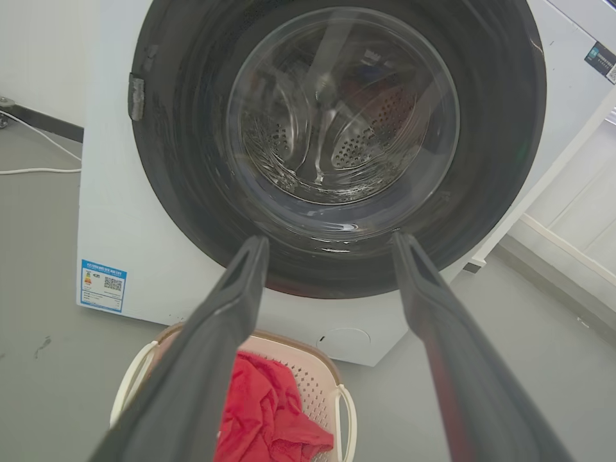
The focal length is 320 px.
Quick one: the spot at [122, 237] or the spot at [575, 235], which is farther out from the camera?
Of the spot at [575, 235] and the spot at [122, 237], the one farther from the camera is the spot at [575, 235].
Using depth, how far is the spot at [575, 235] from the spot at [321, 15]?
The distance separating the spot at [575, 235] and the spot at [321, 15] is roughly 1.817 m.
The spot at [577, 225] or the spot at [393, 198], farther from camera?
Of the two, the spot at [577, 225] and the spot at [393, 198], the farther is the spot at [577, 225].
